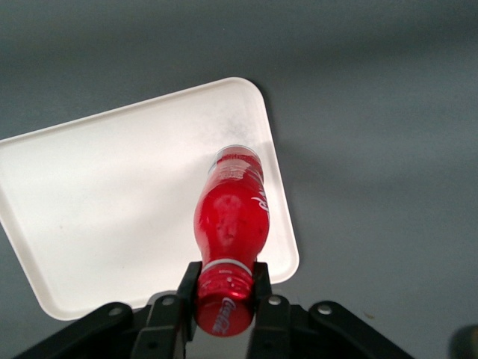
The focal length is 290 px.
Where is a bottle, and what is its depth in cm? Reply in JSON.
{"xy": [231, 218], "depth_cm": 16.4}
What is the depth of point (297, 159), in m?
0.352
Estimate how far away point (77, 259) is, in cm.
40.3
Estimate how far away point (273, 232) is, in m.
0.375
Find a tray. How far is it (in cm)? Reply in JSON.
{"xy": [113, 202], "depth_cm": 37.8}
